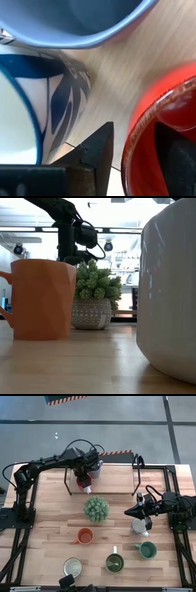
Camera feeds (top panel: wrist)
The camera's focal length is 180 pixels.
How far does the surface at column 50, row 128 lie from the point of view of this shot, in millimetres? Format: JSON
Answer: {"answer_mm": 80}
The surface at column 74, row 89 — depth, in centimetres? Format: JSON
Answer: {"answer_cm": 11.2}
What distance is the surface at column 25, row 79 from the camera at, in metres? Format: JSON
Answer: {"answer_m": 0.074}
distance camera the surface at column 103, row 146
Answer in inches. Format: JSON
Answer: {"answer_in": 2.9}
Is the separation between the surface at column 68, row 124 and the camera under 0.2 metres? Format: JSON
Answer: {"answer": true}
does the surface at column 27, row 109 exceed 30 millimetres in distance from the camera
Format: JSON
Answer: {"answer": true}
